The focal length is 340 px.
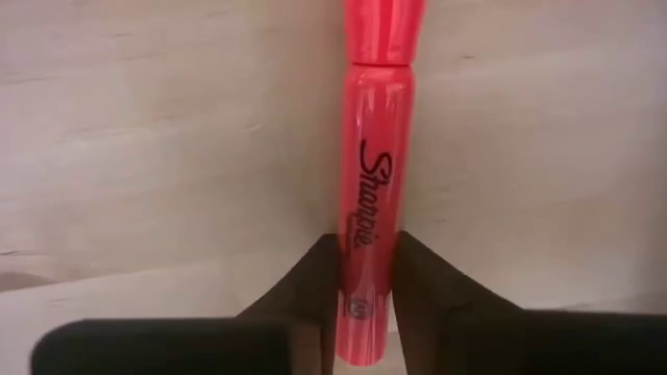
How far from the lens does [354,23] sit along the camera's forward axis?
0.244 ft

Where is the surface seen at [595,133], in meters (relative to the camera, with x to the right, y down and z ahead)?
(0.078, -0.017, 0.098)

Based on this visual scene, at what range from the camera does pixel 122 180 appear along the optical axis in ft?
0.332

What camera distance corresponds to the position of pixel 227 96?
0.299ft

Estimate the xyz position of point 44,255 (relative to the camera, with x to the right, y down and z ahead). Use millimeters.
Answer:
(-96, 22, 112)

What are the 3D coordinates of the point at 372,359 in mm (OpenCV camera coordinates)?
(14, 54, 107)

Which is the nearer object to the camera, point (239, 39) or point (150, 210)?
point (239, 39)

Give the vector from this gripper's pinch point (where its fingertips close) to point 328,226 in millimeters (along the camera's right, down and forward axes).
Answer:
(-11, -7, 1)

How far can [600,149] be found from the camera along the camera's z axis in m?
0.101

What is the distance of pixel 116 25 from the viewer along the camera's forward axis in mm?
83

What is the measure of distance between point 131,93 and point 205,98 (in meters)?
0.020

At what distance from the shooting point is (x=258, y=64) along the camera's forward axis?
8.8 cm

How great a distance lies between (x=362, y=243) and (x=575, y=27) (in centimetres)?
7.8

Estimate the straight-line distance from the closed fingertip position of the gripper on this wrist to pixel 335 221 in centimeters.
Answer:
1.2

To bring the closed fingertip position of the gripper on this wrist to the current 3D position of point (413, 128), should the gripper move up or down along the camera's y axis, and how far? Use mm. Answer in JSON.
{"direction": "up", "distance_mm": 36}

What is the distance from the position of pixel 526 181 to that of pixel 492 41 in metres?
0.045

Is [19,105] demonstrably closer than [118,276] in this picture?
Yes

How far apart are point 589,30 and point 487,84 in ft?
0.090

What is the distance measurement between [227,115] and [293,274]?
4.8 centimetres

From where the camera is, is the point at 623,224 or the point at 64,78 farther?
the point at 623,224

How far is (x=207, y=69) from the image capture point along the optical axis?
0.289 feet

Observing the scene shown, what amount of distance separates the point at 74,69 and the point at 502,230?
0.135 meters

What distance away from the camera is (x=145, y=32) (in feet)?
0.275

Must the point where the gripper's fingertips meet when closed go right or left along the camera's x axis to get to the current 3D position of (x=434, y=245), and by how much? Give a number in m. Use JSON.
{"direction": "right", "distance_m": 0.025}

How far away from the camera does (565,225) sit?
112 mm
